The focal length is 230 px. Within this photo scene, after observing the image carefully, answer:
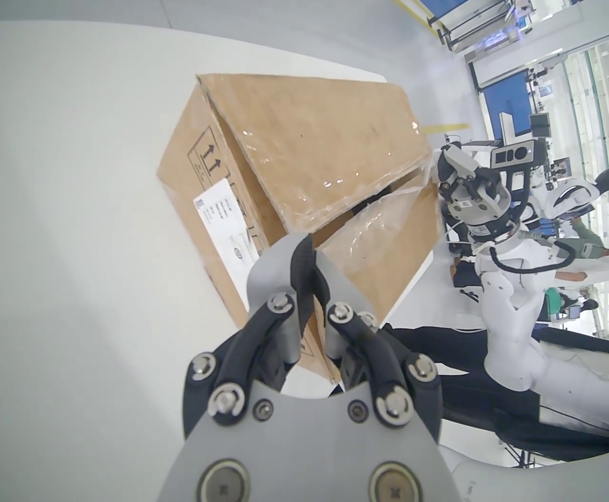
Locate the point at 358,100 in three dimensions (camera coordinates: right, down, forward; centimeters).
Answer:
(5.1, -15.3, 22.7)

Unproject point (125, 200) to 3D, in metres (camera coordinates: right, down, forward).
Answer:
(-0.190, -0.053, 0.229)

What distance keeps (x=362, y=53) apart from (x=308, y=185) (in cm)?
222.5

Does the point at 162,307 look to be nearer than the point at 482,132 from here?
Yes

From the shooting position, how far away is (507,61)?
146.63 inches

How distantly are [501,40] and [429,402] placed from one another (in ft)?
20.107

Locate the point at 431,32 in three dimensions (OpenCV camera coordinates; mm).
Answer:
(1753, -3127, 2998)

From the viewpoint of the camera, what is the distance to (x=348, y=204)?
182 millimetres

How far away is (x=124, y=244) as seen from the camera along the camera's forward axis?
227 millimetres

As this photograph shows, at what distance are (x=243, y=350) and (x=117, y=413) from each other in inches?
9.98

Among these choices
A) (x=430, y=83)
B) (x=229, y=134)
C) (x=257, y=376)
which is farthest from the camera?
(x=430, y=83)

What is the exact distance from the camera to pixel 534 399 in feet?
2.091

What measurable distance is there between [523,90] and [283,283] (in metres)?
6.036

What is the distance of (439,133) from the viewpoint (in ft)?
8.549

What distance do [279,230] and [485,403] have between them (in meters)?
1.023

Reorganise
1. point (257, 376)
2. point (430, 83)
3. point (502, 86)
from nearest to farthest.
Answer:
point (257, 376) < point (430, 83) < point (502, 86)

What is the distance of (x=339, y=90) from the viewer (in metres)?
0.212

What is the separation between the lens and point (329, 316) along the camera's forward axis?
0.279 ft

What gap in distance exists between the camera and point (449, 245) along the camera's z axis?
251.2 cm

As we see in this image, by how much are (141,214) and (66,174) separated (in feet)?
0.227

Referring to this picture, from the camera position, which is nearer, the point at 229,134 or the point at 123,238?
the point at 229,134

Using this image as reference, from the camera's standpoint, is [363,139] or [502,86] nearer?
[363,139]

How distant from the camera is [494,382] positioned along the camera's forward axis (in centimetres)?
75.8
